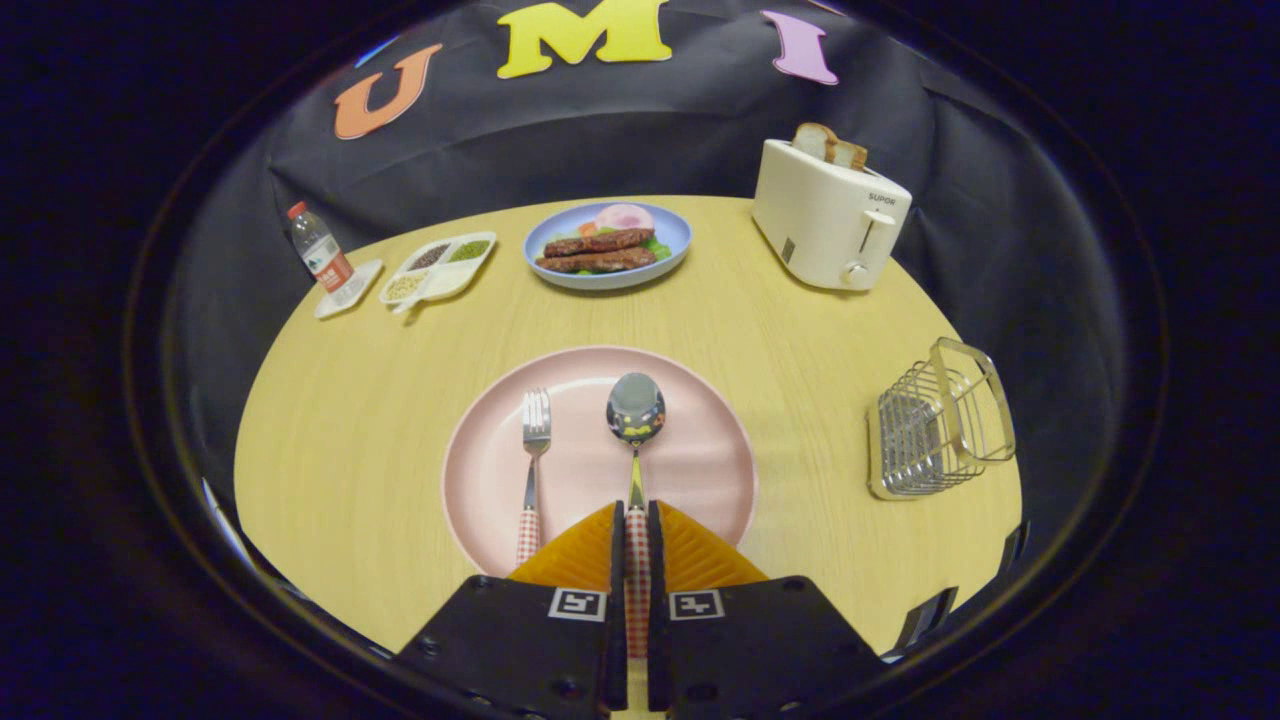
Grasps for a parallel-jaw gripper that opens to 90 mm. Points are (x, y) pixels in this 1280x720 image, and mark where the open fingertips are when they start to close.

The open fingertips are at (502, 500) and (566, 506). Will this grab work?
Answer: Yes

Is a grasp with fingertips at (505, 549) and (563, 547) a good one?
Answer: Yes

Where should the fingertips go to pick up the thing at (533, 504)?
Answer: [[507, 507], [556, 508]]

